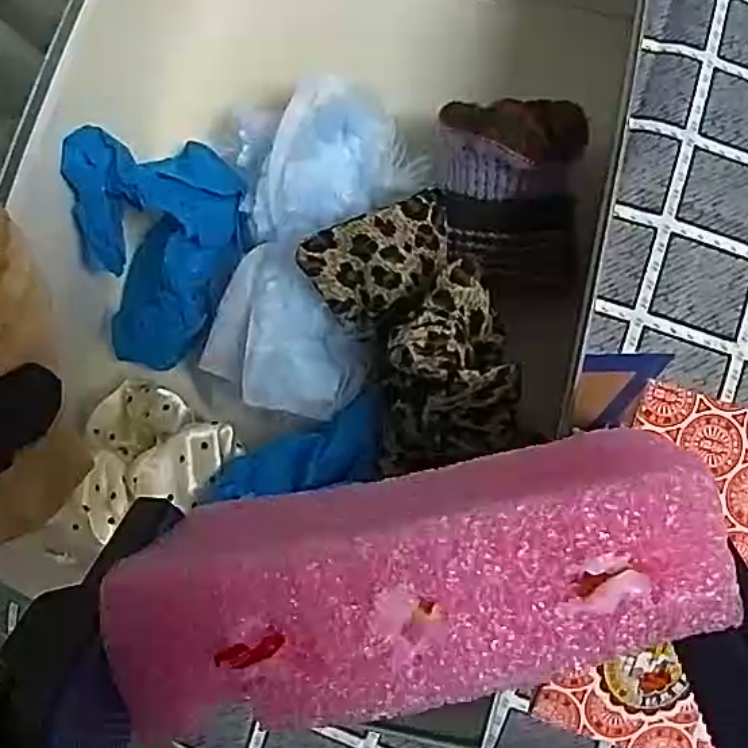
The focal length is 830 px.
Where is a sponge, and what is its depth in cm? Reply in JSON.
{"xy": [513, 567], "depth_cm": 8.3}
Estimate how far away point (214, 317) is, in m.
0.314
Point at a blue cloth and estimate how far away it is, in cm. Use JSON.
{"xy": [191, 251], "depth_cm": 30.7}
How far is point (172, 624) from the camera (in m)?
0.081
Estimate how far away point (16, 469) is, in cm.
17.3
